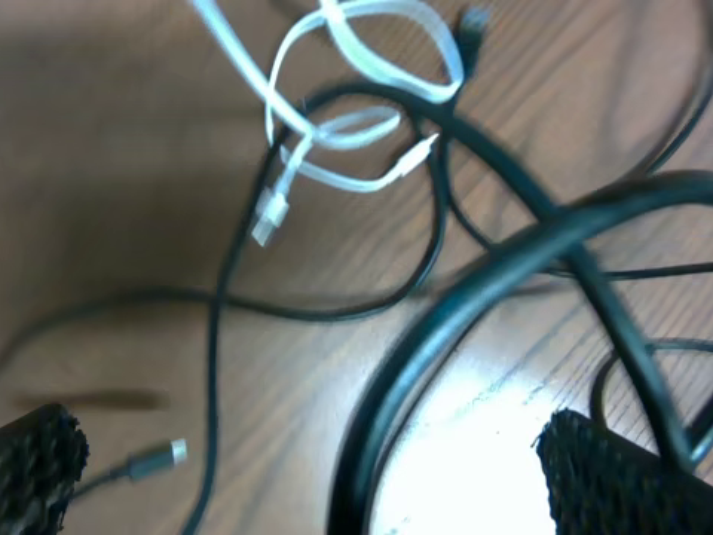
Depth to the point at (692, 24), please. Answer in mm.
290mm
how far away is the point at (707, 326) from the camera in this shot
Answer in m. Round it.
0.27m
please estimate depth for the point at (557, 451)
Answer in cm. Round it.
10cm
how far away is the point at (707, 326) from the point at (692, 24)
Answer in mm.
171mm
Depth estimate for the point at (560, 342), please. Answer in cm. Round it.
26cm
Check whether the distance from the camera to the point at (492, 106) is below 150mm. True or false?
false
